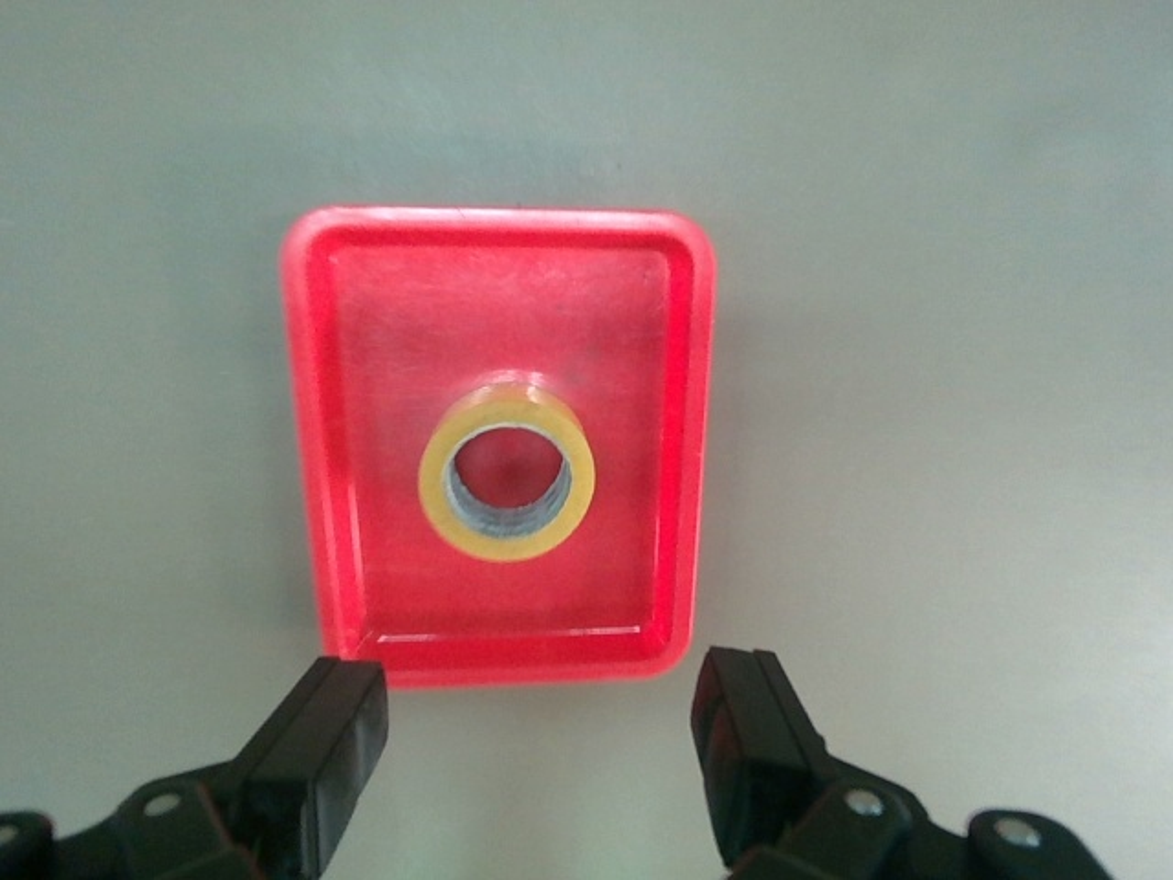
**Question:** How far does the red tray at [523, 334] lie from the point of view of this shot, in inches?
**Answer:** approximately 18.8 inches

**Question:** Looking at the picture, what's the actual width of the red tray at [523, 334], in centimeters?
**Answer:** approximately 26.6 centimeters

